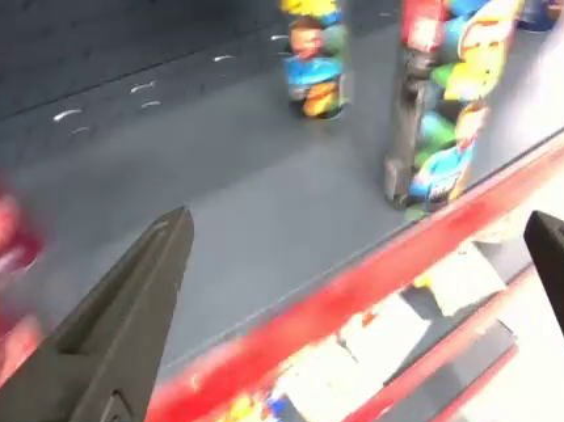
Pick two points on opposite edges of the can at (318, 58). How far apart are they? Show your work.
Real size: about 6.0 cm
Edges: (283, 60), (344, 58)
Size in the image = sqrt((344 - 283)^2 + (60 - 58)^2) = 61 px
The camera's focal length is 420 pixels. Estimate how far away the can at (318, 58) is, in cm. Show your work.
Distance from the camera = focal length * real size / size in the image = 420 * 6.0 / 61 = 41.3 cm
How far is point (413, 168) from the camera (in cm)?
33.9
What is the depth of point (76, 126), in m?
0.426
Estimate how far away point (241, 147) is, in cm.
42.7
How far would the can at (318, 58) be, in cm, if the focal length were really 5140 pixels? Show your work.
Distance from the camera = focal length * real size / size in the image = 5140 * 6.0 / 61 = 505.6 cm
